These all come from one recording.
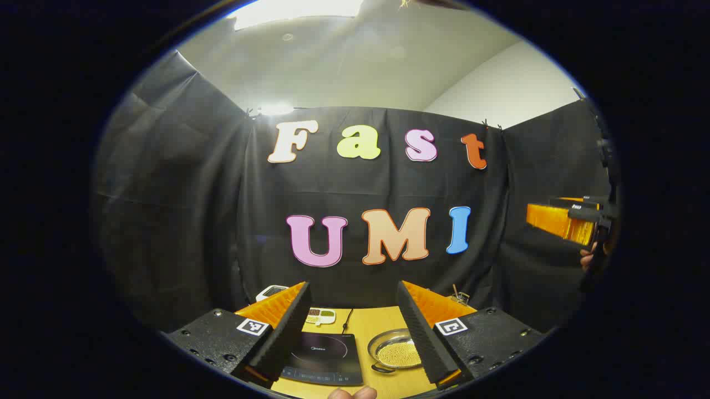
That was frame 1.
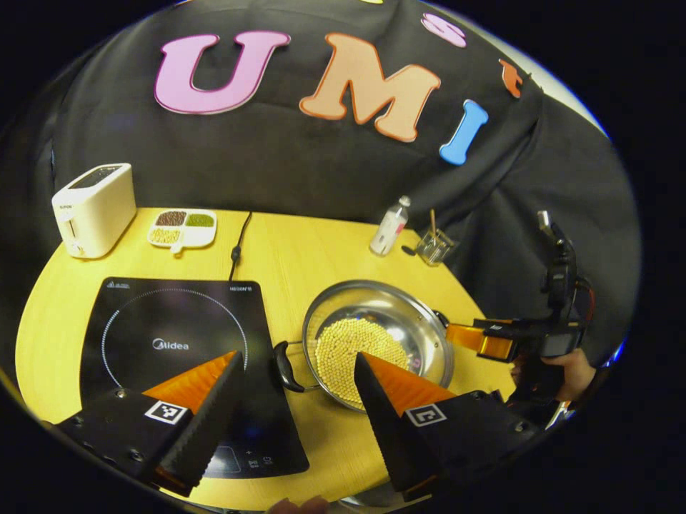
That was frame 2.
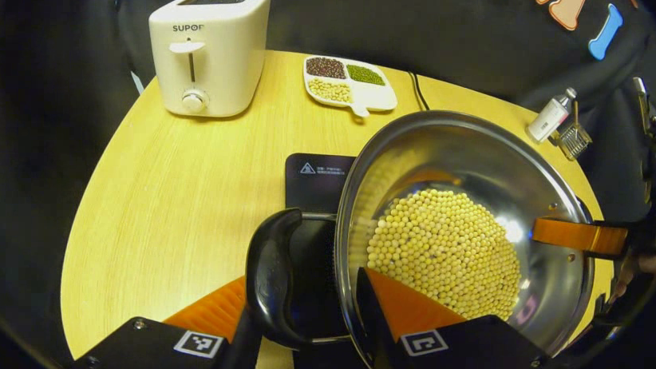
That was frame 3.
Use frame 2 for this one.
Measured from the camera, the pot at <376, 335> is 369 millimeters away.
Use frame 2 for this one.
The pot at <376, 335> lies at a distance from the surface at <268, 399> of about 220 millimeters.
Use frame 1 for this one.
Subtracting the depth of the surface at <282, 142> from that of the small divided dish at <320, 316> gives -185 millimeters.
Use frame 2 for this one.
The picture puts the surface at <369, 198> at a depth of 667 millimeters.
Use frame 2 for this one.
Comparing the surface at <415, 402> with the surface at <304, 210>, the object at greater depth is the surface at <304, 210>.
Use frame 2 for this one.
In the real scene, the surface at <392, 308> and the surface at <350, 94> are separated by 531 millimeters, point to point.
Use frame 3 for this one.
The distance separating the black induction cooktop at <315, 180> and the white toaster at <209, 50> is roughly 181 millimeters.
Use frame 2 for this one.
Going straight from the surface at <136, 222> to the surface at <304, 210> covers 470 millimeters.
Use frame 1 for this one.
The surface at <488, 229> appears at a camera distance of 790 millimeters.
